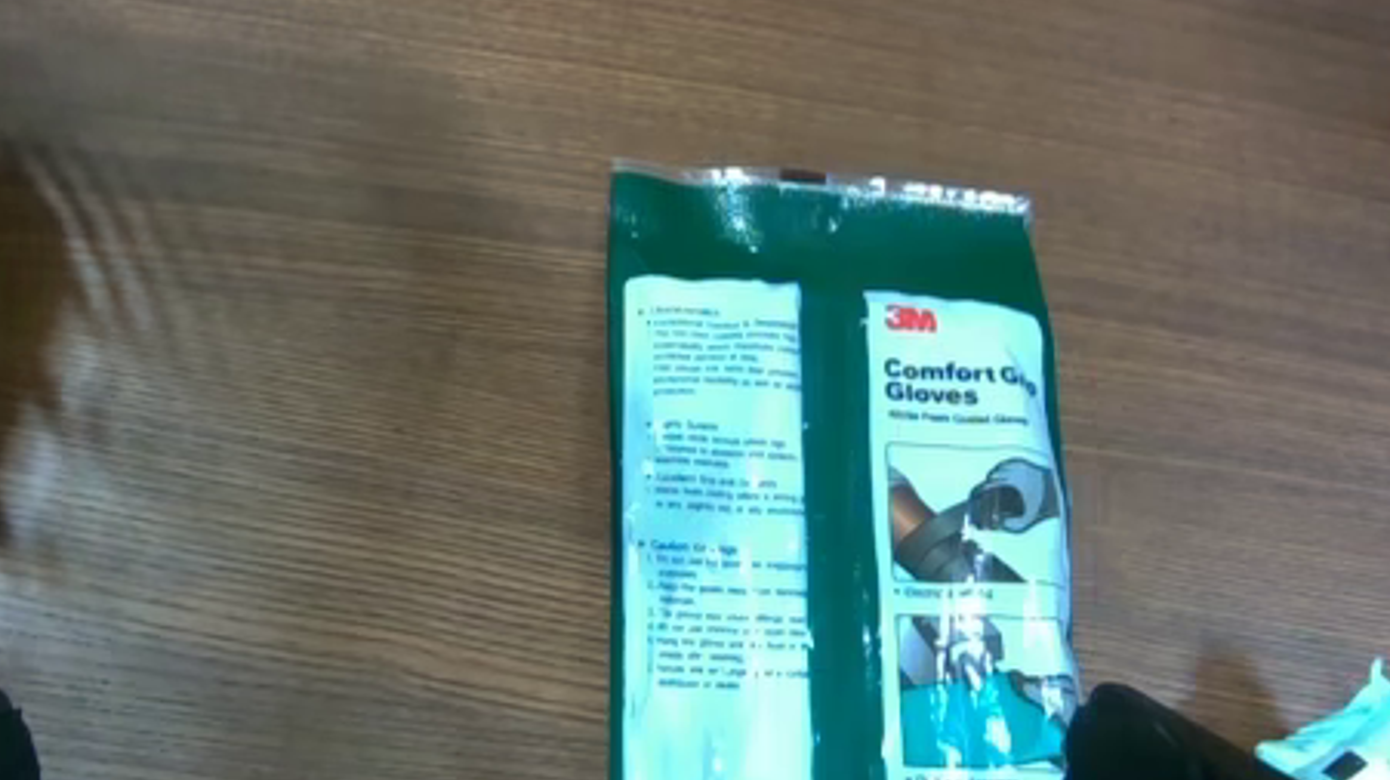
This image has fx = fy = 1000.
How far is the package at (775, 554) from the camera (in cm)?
27.6
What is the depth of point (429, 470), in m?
0.28
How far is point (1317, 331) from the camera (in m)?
0.33
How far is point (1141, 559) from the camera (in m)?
0.29
